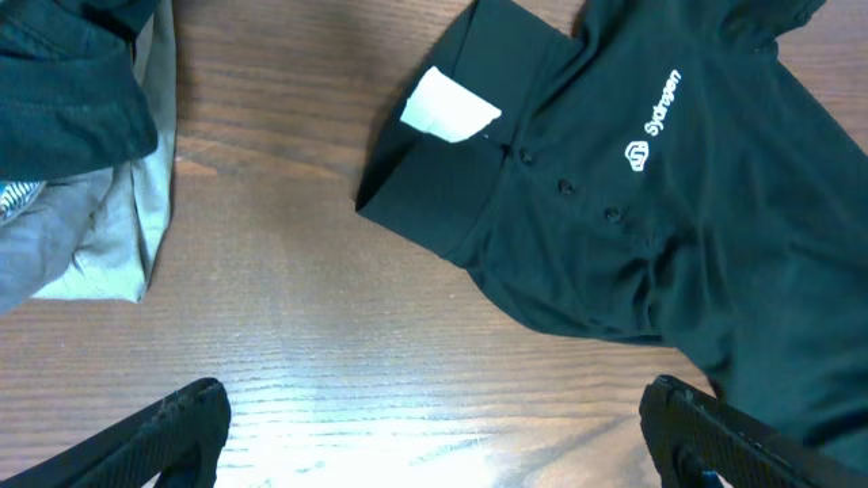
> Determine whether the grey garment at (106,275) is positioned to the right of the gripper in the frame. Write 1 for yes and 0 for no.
0
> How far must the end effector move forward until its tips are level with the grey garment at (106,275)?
5.1 in
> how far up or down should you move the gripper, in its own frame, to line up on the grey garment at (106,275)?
down 1.8 in
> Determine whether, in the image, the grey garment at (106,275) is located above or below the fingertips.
above
